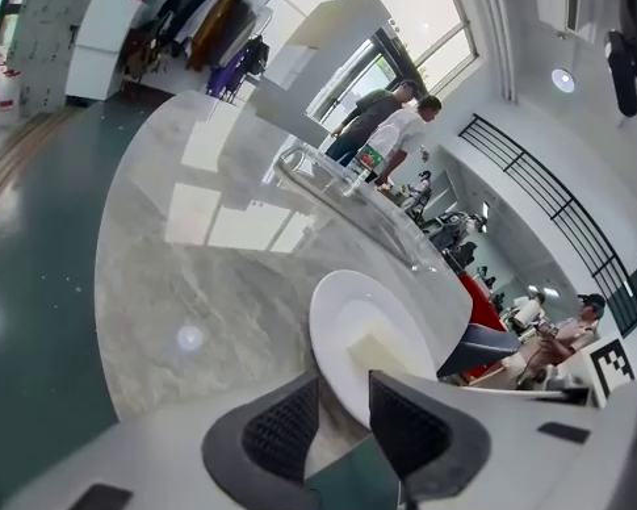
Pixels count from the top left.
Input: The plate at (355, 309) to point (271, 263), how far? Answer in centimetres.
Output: 8.2 centimetres.
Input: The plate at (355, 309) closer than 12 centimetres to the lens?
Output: Nope.
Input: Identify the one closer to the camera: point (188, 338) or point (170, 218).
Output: Point (188, 338).
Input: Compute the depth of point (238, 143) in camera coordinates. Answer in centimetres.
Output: 27.5 centimetres.
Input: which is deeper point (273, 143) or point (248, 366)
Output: Point (273, 143).
